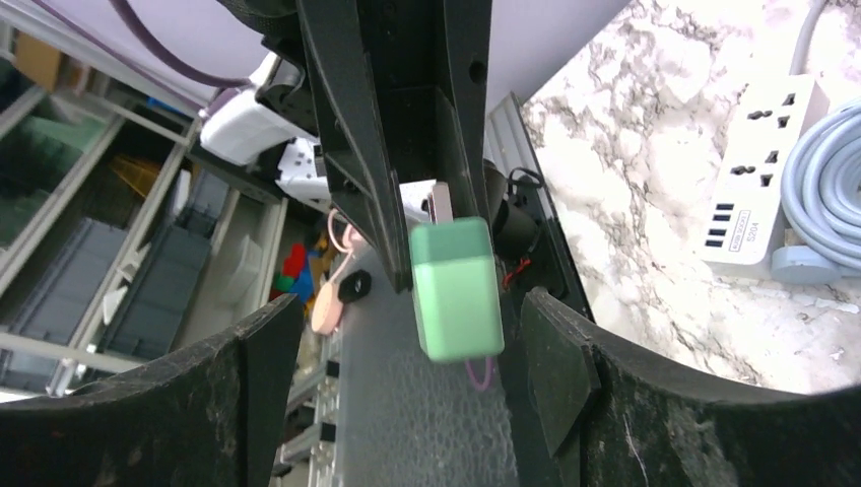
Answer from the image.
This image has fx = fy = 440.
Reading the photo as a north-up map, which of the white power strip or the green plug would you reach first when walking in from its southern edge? the green plug
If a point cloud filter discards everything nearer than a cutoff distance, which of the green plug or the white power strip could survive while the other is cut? the white power strip
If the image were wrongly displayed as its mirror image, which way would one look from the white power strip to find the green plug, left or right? right
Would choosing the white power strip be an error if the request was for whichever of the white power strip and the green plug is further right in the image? no
